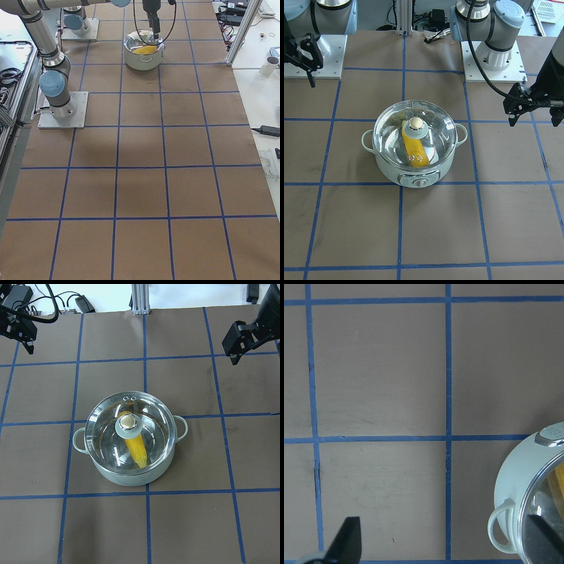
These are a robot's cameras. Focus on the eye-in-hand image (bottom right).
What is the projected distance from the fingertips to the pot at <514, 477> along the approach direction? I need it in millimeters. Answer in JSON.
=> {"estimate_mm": 238}
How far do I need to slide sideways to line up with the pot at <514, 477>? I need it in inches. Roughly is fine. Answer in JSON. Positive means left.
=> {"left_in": -5}
